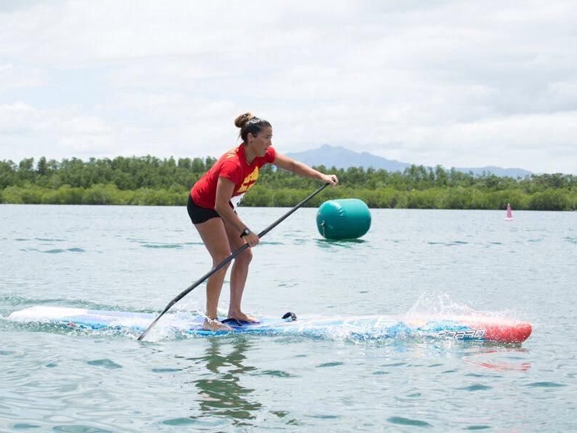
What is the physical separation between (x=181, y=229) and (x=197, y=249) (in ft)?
98.2

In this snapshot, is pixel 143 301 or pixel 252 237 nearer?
pixel 252 237

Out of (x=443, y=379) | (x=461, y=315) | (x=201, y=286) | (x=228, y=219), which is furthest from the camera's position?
(x=201, y=286)

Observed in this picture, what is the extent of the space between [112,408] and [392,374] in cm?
301

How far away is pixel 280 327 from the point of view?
55.1 ft

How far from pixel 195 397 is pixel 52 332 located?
5.72m

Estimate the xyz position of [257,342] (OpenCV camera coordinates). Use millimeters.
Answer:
(-311, 1277, 16139)

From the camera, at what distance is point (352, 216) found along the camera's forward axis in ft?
150

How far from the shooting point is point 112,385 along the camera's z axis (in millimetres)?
12400

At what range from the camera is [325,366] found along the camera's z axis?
13861 millimetres

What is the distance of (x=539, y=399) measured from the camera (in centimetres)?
1173

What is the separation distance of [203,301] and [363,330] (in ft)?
28.3

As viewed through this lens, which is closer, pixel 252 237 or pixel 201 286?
pixel 252 237

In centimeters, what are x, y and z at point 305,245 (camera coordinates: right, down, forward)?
(53, 89, 4944)

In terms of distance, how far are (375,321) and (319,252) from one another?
27.0 m

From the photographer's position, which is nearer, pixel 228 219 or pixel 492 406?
pixel 492 406

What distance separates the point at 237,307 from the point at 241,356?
2284mm

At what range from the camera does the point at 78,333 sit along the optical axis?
1711 centimetres

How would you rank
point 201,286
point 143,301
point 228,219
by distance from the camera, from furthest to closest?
point 201,286, point 143,301, point 228,219

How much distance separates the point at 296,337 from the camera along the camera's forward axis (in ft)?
54.1

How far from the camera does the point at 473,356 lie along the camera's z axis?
48.4 feet

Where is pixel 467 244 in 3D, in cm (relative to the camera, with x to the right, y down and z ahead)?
(604, 94, 5384)

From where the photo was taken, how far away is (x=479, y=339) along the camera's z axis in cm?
1599
